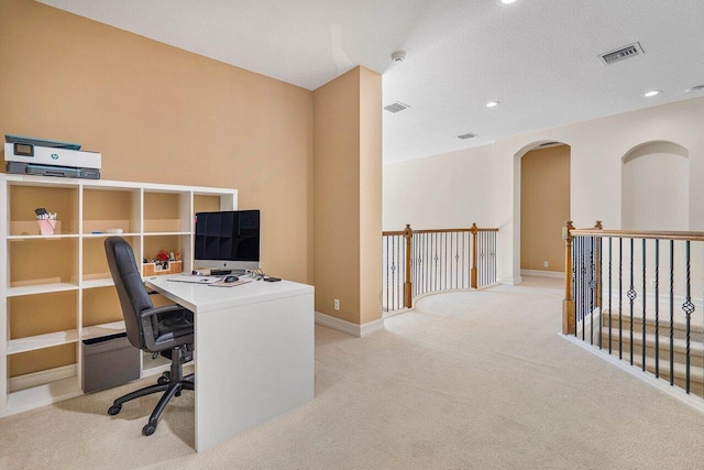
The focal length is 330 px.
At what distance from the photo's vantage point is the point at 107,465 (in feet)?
5.20

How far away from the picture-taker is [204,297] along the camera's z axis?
6.10 ft

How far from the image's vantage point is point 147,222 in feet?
9.30

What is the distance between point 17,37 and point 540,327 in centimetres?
524

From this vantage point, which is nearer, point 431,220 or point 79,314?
point 79,314

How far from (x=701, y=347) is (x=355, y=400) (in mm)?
3366

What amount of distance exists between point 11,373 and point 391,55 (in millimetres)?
3977

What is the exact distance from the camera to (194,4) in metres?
2.44

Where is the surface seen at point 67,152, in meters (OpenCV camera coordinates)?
(-1.90, -0.55, 2.17)

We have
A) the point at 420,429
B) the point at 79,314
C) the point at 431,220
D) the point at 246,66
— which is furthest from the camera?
the point at 431,220

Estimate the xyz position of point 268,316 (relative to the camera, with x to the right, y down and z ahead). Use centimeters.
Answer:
(-50, 49, 198)

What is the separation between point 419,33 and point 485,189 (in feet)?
15.1

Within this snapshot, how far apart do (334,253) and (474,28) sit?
98.3 inches

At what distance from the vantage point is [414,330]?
140 inches

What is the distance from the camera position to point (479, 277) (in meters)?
6.21

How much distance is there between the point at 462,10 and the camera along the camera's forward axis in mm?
2527

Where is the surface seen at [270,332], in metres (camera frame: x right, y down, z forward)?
(-0.50, 0.60, 1.98)

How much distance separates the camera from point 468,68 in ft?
11.4

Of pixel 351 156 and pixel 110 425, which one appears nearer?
pixel 110 425

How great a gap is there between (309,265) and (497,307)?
266cm

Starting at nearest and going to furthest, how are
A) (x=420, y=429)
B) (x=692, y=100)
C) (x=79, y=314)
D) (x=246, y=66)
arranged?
(x=420, y=429) < (x=79, y=314) < (x=246, y=66) < (x=692, y=100)

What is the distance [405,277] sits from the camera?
181 inches

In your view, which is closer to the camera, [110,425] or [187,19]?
[110,425]
